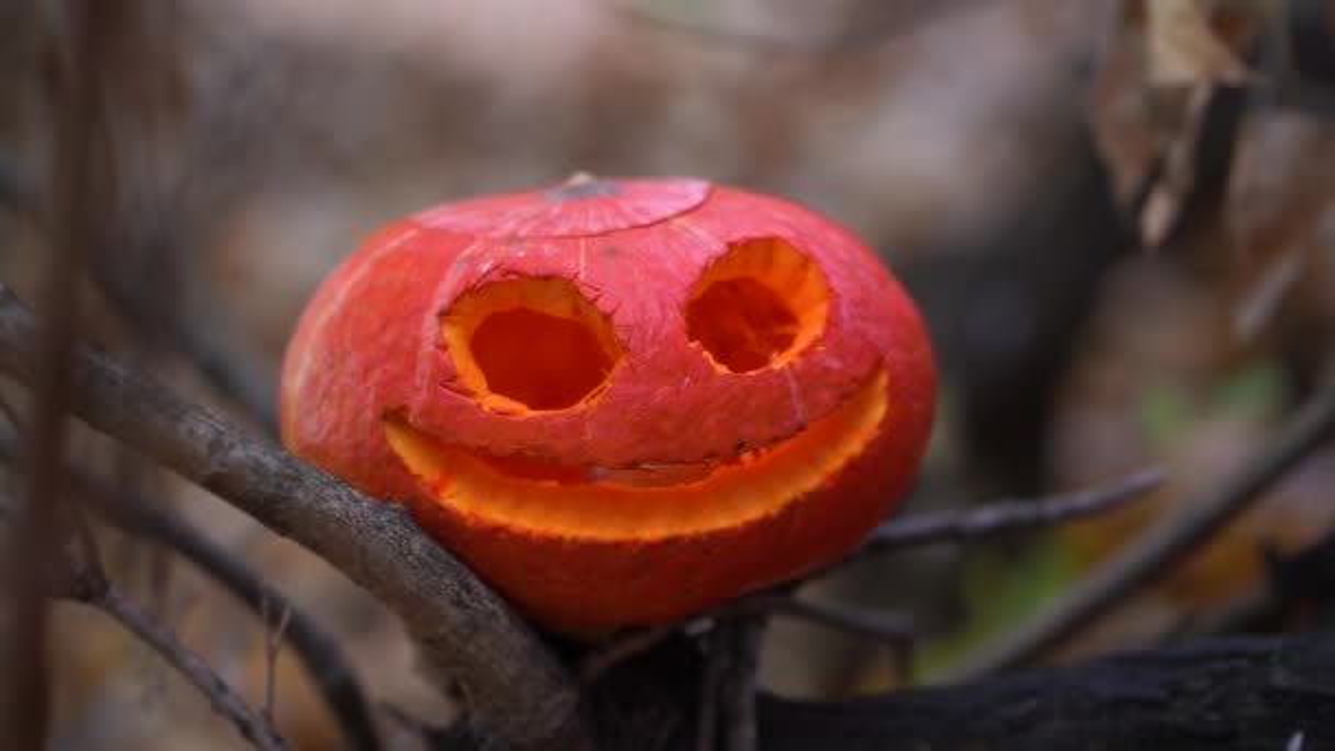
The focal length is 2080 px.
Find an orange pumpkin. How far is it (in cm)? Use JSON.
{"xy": [615, 389], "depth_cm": 54.6}
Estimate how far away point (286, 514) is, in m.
0.518
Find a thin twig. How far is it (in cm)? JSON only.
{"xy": [1004, 517], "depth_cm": 71.1}
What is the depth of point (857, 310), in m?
0.580
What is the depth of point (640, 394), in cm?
54.6
